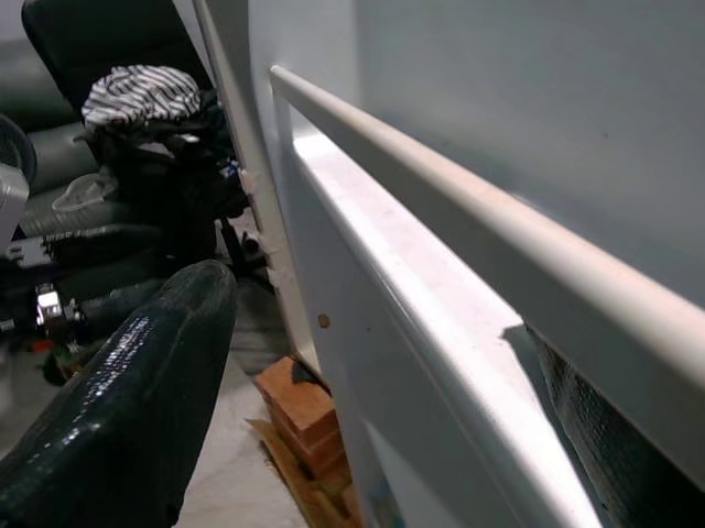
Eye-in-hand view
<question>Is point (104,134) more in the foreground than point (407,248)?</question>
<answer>No.</answer>
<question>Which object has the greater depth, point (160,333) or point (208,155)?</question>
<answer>Point (208,155).</answer>
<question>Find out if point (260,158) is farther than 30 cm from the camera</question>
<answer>Yes.</answer>
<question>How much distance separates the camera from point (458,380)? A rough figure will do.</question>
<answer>Approximately 12 cm.</answer>
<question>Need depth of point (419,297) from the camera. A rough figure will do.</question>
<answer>Approximately 15 cm.</answer>
